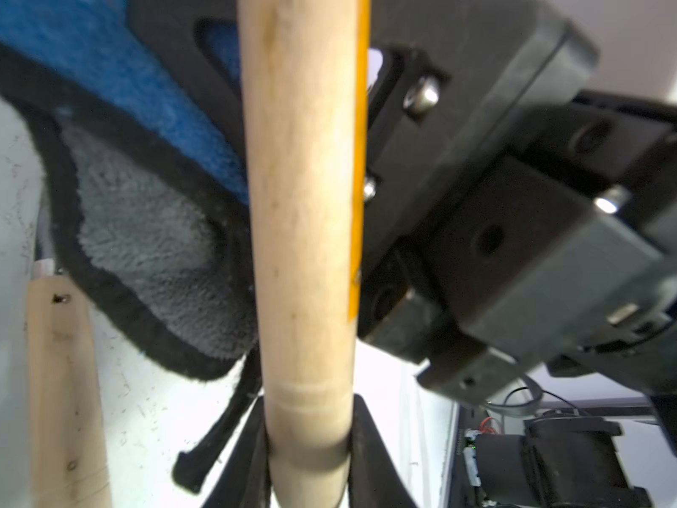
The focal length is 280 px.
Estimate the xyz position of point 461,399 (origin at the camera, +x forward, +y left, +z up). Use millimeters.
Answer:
(66, -27, -30)

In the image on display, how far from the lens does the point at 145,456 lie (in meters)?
0.134

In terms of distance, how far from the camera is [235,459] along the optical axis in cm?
6.1

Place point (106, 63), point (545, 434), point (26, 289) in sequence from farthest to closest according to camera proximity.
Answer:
point (545, 434) > point (26, 289) > point (106, 63)

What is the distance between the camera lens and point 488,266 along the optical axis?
0.177 feet

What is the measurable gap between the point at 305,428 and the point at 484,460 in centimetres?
38.4

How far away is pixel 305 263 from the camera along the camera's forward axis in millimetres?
56

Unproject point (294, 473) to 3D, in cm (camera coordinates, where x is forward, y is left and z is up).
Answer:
(6.5, 1.0, -4.7)

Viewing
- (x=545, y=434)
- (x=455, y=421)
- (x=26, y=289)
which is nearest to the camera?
(x=26, y=289)

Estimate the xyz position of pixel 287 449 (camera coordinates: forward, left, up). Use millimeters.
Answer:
(69, 13, -44)

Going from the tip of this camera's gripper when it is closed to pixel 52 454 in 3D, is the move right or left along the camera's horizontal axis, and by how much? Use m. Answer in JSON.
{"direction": "left", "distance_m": 0.098}

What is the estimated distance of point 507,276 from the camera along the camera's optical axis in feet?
0.164

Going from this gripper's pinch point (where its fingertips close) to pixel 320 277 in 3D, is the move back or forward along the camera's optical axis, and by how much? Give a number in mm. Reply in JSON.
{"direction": "back", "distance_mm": 38}

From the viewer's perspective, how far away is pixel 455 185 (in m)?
0.063

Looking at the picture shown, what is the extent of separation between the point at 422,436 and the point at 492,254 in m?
0.333

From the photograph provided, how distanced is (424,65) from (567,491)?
0.398 m

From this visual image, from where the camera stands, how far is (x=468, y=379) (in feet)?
0.209

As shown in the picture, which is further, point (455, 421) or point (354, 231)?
point (455, 421)

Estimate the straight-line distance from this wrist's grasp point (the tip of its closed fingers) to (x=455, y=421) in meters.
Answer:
0.368

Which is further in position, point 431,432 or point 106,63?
point 431,432

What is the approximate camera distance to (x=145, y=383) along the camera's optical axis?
0.472 ft

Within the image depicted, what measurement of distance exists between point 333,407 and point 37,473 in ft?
0.390

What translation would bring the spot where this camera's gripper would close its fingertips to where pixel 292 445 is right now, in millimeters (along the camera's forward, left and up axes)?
(-27, 3, 6)

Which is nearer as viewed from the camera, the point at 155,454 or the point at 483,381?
the point at 483,381

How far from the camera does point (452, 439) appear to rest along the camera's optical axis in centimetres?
37.0

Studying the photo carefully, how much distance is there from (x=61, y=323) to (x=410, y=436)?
30.9cm

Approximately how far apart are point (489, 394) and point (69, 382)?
14.9 cm
